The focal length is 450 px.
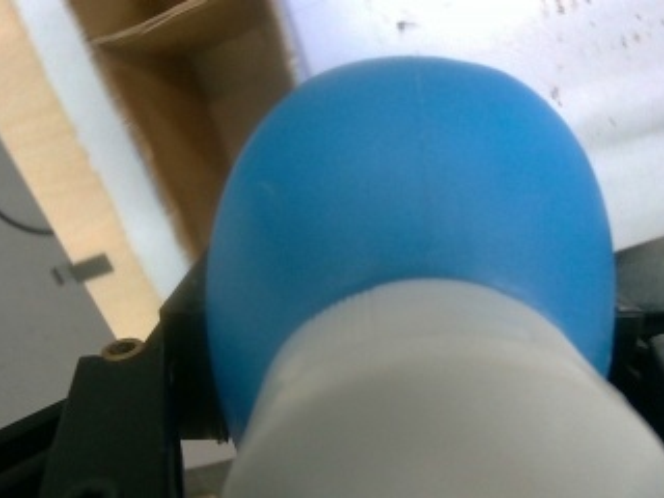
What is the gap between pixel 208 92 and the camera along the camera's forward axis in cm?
38.9

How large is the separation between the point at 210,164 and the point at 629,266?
491 millimetres

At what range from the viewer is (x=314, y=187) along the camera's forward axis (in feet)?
0.271

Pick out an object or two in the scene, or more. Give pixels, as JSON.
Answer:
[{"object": "white cap", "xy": [443, 405]}]

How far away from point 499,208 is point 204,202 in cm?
26.1

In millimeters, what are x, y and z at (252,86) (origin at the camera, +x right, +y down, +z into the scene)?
(-69, -140, 388)

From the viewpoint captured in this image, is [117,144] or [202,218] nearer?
[202,218]

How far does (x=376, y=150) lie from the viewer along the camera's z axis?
82 millimetres

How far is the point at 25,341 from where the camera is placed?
1221 millimetres

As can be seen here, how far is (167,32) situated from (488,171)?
241mm

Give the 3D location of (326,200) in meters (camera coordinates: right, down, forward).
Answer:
(-0.001, -0.009, 0.081)

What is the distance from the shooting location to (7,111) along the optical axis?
0.416 m

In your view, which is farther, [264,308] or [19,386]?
[19,386]

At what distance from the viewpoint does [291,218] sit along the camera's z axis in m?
0.083

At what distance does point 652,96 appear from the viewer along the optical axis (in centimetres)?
38.6

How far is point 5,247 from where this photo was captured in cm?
113.2

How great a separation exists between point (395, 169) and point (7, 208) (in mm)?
1301

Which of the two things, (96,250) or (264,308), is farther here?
(96,250)
